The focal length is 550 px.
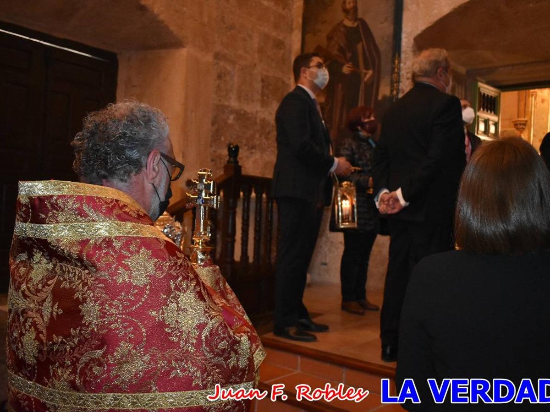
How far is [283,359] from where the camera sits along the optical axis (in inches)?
140

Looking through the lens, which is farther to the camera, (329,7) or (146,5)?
(329,7)

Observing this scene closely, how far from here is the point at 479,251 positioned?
1.34 metres

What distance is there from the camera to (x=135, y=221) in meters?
1.41

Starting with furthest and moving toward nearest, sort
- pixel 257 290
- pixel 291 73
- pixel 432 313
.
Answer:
pixel 291 73 > pixel 257 290 > pixel 432 313

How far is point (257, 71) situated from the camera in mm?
6339

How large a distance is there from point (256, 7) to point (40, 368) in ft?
18.2

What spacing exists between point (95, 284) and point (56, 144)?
13.7ft

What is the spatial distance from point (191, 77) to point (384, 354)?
11.0ft

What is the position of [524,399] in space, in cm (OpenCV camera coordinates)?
(57, 45, 126)

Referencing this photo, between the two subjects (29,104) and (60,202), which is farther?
(29,104)

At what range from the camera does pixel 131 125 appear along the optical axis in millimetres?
1590

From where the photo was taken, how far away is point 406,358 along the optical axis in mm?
1420

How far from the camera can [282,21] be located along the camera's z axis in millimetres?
6625

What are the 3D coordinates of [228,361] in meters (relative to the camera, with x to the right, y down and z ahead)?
(-0.12, 0.40, 1.40)

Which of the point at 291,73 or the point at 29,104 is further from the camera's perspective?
the point at 291,73

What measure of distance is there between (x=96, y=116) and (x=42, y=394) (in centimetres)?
79

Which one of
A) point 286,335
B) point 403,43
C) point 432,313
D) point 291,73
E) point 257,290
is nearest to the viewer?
point 432,313

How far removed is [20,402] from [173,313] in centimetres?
51

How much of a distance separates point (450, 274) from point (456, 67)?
515 cm

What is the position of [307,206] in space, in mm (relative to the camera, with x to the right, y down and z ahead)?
(217, 2, 3626)

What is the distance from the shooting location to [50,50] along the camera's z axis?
5026mm

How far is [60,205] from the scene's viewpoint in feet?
4.51
